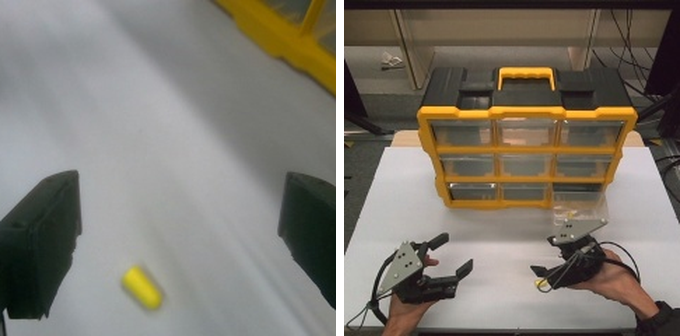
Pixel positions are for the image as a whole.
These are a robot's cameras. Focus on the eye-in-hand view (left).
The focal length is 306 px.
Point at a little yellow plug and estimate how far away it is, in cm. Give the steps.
Position in the image: (142, 287)
Endpoints: (127, 271), (160, 305)
Span in pixels = sqrt((160 - 127)^2 + (305 - 271)^2) = 47 px
Actual span ≈ 2.6 cm
Depth = focal length * actual span / span in pixels = 306 * 2.6 / 47 = 16.9 cm
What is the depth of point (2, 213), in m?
0.20
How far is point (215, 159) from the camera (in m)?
0.21
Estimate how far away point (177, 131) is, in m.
0.23
